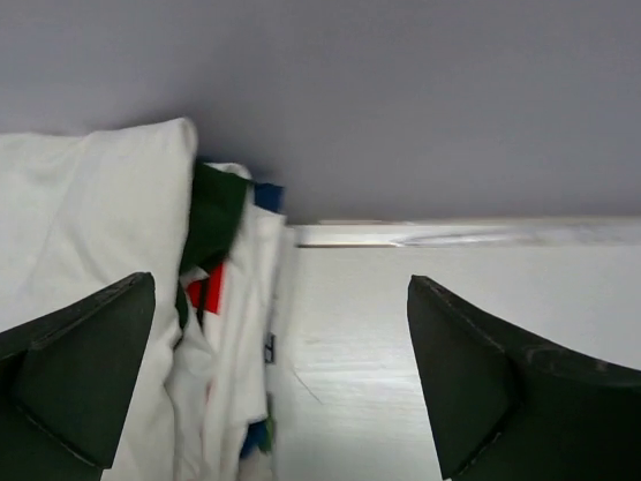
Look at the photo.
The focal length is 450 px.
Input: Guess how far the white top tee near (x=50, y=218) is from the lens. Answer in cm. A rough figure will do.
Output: 28cm
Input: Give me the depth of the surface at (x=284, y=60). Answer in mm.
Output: 222mm
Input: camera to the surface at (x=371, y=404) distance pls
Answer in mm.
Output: 349mm
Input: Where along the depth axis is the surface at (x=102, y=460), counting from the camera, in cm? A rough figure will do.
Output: 11cm
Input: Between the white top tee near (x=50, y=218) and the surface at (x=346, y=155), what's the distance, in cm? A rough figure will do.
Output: 20cm
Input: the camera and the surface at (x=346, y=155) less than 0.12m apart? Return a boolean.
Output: False
